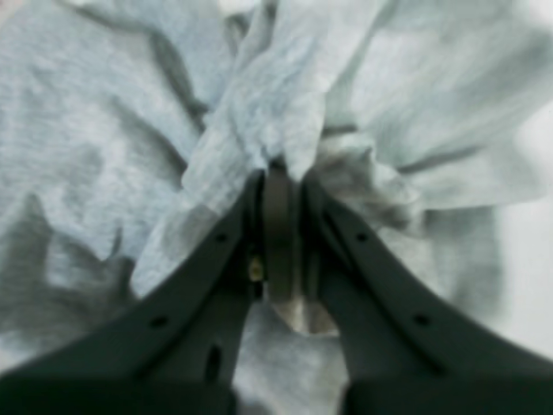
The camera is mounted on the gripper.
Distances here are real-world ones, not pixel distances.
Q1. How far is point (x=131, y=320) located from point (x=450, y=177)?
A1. roughly 0.120 m

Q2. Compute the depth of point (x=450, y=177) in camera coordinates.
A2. roughly 0.123 m

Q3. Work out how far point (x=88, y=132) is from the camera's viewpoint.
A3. roughly 0.137 m

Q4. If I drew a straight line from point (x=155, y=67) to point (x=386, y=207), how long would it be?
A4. roughly 0.110 m

